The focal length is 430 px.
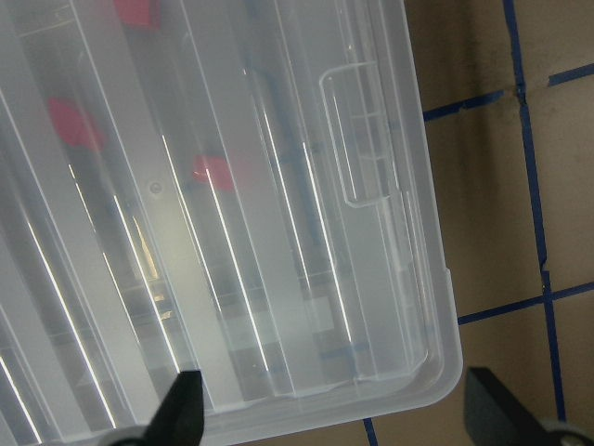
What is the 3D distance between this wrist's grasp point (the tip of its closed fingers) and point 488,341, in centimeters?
41.3

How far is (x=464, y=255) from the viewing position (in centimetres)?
47.8

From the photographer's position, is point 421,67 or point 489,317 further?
point 489,317

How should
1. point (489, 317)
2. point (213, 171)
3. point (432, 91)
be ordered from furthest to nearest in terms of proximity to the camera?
point (489, 317), point (432, 91), point (213, 171)

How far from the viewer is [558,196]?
0.461 m

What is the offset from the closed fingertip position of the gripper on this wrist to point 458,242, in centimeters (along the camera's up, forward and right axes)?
(3.6, 31.4, 16.2)

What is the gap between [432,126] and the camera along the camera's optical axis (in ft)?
1.440

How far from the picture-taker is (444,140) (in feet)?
1.452

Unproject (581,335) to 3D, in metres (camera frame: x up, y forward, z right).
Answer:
(-0.138, 0.507, 0.331)

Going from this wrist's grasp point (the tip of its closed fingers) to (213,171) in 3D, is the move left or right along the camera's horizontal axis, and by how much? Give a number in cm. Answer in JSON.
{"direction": "left", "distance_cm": 8.9}

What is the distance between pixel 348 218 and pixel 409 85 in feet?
0.384

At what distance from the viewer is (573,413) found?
1.762ft

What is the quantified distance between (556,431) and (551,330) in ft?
1.530

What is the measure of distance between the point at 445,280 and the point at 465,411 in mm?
159

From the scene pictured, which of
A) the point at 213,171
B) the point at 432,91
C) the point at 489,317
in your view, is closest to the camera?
the point at 213,171

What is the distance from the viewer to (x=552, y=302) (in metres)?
0.495

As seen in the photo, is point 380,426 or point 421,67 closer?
point 421,67

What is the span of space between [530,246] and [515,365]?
5.97 inches

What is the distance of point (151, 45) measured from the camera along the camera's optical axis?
356mm

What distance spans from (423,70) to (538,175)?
16.8 cm

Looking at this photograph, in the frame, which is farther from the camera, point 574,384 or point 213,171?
point 574,384

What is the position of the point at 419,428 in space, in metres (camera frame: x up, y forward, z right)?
(-0.262, 0.537, 0.146)

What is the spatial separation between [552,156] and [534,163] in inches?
0.80

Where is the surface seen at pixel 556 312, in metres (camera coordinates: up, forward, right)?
(-0.108, 0.498, 0.296)

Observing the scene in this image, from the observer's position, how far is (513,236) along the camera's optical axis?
472 mm

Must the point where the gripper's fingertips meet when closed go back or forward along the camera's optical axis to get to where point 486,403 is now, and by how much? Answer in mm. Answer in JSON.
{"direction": "back", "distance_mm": 33}

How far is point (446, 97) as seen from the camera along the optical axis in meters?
0.431
